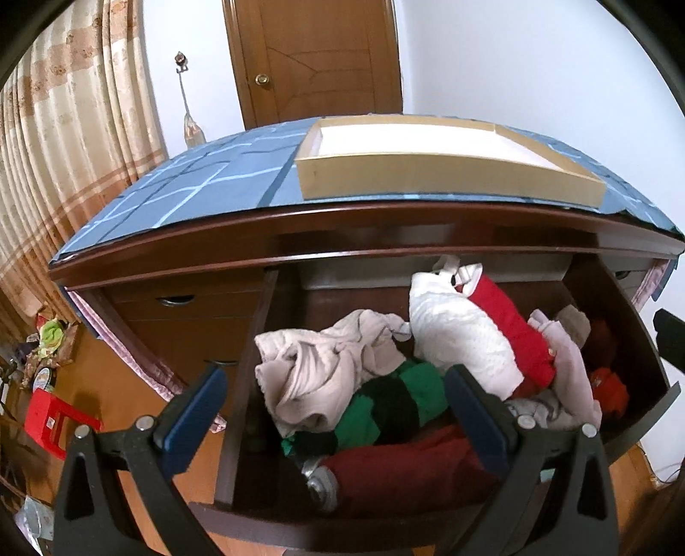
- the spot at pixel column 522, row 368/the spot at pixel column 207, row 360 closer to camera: spot at pixel column 522, row 368
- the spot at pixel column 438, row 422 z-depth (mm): 173
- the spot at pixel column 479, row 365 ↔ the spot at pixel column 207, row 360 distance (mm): 438
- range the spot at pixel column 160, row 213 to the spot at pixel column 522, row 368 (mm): 369
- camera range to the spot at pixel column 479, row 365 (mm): 175
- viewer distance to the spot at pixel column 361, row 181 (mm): 166
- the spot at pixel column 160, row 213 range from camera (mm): 214
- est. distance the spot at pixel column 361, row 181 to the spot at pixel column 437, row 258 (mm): 159
